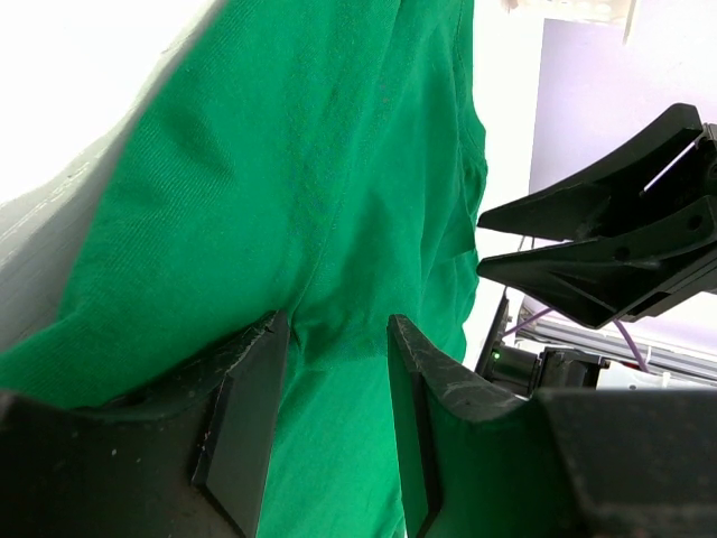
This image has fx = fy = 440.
**Who's farther from the camera here, the spot at pixel 403,123 or the spot at pixel 140,66?**
The spot at pixel 403,123, by depth.

**Looking at this photo, what's the depth of the spot at pixel 409,92? No need to be exact.**
Approximately 0.19 metres.

**Depth-wise, which is further back, the spot at pixel 197,387 or the spot at pixel 422,350?**
It's the spot at pixel 422,350.

**Estimate how far from the lens the spot at pixel 188,20 is. No need to be exact.**
I'd estimate 0.10 metres.

**What is the depth value of the spot at pixel 163,175? No need to be exact.**
Roughly 0.09 metres from the viewpoint.

**If you stretched a string from the spot at pixel 403,123 straight to the spot at pixel 140,66, how long would it be? No need to be exact.**
I get 0.12 metres.

